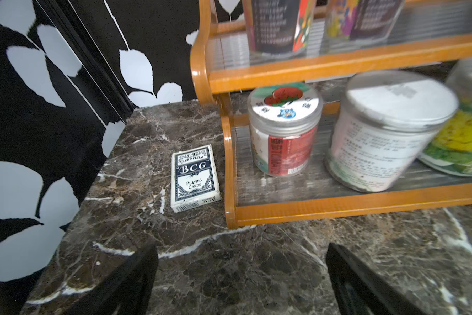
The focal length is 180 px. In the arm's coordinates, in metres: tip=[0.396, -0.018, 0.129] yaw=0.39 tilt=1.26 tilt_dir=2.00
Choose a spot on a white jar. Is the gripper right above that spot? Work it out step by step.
White jar: at (397, 106)
Going straight down, the gripper lands at: (255, 293)
Gap right in the picture ≈ 0.134 m
Gap up in the picture ≈ 0.100 m
Picture right, in the arm's axes = (cos(yaw), sin(yaw)) = (cos(0.39), sin(0.39)) = (0.925, 0.380)
Picture up, in the arm's axes = (-sin(yaw), cos(yaw)) = (-0.380, 0.925)
Move = gap right · picture right + gap up · picture up = 0.134 · (0.925, 0.380) + 0.100 · (-0.380, 0.925) = (0.086, 0.143) m
New position = tip + move = (0.396, -0.018) + (0.086, 0.143) = (0.482, 0.125) m
Distance to move = √(0.086² + 0.143²) = 0.167 m
Lined up (within 0.02 m)? 0.167 ≥ 0.02, so no
